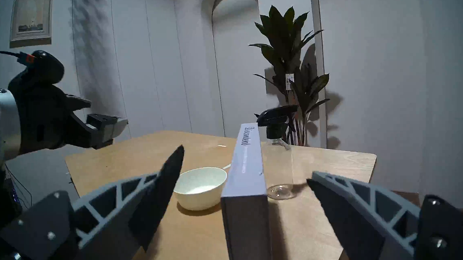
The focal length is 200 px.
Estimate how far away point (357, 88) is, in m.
1.570
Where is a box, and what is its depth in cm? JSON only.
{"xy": [248, 196], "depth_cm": 12.3}
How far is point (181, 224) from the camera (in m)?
0.339
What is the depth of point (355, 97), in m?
1.594
